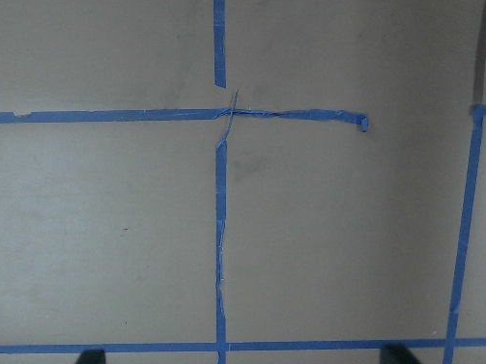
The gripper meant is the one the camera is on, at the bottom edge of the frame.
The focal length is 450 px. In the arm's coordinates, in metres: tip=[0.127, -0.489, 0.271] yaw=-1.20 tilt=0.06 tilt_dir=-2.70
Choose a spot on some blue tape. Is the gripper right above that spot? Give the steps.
Blue tape: at (220, 46)
Where the gripper would land: (220, 208)
Error right in the picture: about 0.004 m
Error up in the picture: about 0.148 m
Picture right, in the arm's axes = (cos(yaw), sin(yaw)) = (cos(-1.20), sin(-1.20)) = (0.362, -0.932)
Picture up, in the arm's axes = (-sin(yaw), cos(yaw)) = (0.932, 0.362)
Move = error right * picture right + error up * picture up = 0.004 * (0.362, -0.932) + 0.148 * (0.932, 0.362) = (0.139, 0.050) m
New position = tip + move = (0.127, -0.489) + (0.139, 0.050) = (0.266, -0.439) m
Length of the move = sqrt(0.139^2 + 0.050^2) = 0.148 m
Lined up (within 0.02 m)? 0.148 >= 0.02, so no
